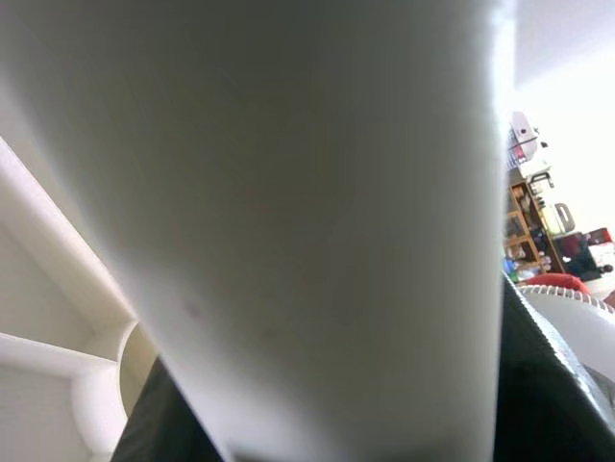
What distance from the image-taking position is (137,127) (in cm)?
4.8

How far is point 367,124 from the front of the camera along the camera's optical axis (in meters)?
0.046

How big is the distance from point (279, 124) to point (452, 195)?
0.95 inches

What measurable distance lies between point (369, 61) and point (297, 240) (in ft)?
0.075

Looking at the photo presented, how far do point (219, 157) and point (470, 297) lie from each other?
40 millimetres

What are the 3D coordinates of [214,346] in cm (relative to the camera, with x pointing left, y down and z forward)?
(1.5, 1.8, 6.0)

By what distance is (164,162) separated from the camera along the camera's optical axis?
0.160ft

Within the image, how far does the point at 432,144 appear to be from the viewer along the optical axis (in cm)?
4.8

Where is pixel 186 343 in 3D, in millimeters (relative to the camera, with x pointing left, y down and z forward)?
(20, 18, 62)

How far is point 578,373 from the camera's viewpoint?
6.1 centimetres

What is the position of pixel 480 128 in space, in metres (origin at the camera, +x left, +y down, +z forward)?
(-0.022, -0.013, 0.050)

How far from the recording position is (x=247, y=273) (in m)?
0.053

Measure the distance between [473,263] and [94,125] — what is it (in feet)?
0.177

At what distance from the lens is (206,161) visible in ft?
0.157

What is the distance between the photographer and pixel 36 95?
0.048 m

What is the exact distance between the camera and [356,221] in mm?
49
